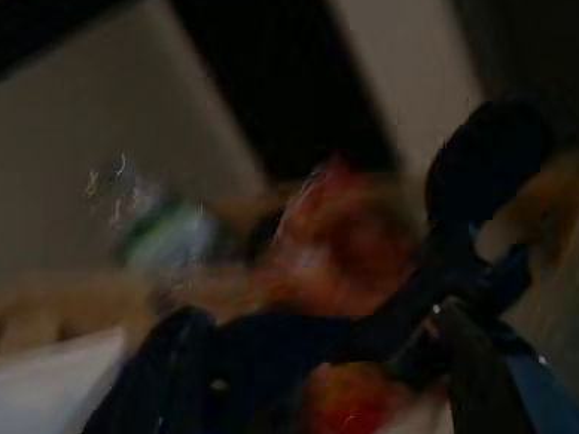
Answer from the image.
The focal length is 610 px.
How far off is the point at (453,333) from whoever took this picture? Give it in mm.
105 millimeters
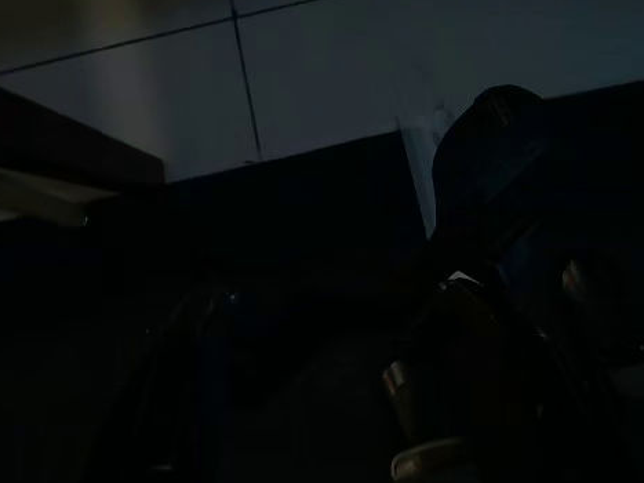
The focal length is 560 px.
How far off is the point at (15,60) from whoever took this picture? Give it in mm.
719 millimeters
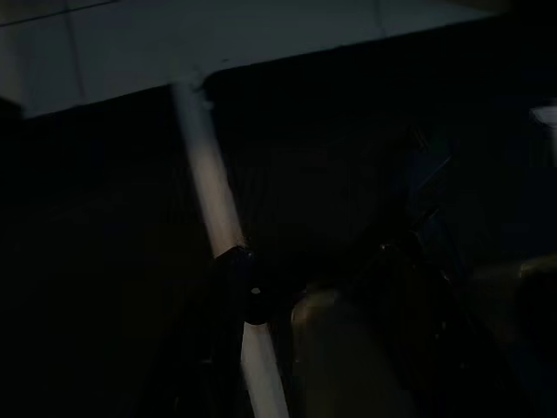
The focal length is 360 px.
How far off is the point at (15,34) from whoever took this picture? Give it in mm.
694 millimeters
